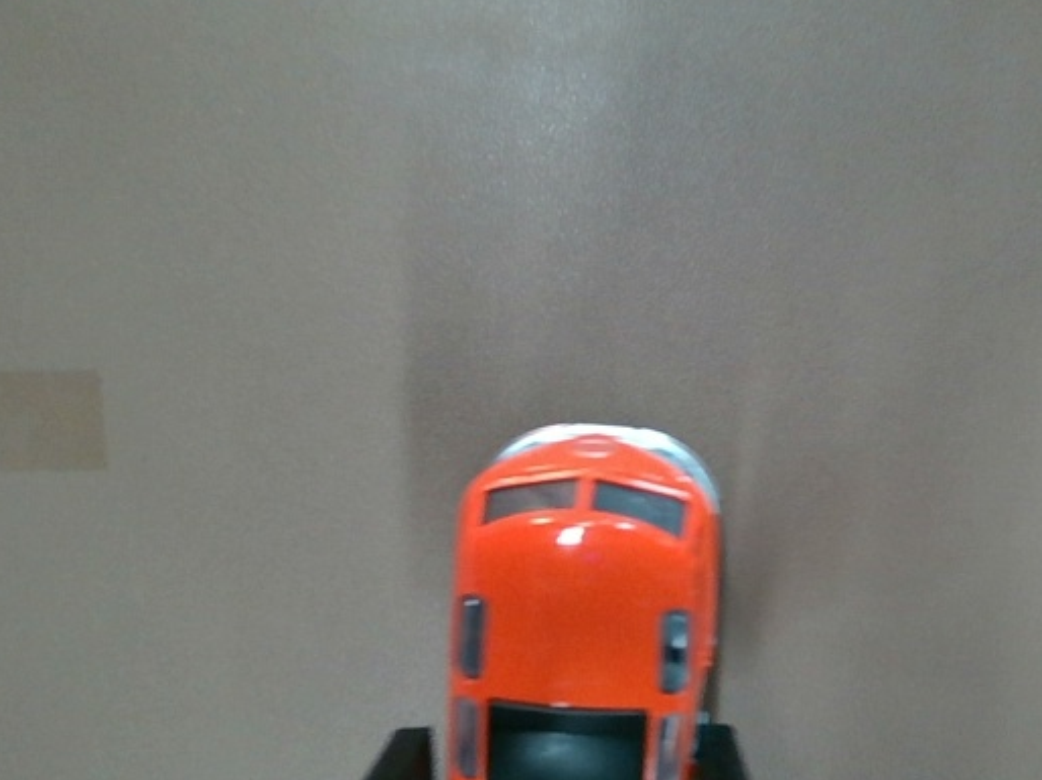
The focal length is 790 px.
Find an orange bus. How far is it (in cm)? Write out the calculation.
Location: (586, 606)
Endpoints: (451, 681), (702, 693)
Apparent size = √((702 − 451)² + (693 − 681)²) = 251 px
Real size ≈ 4.4 cm
Depth = focal length × real size / apparent size = 790 × 4.4 / 251 = 13.8 cm
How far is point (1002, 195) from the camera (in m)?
0.169
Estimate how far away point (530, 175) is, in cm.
17.3
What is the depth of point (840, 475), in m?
0.178
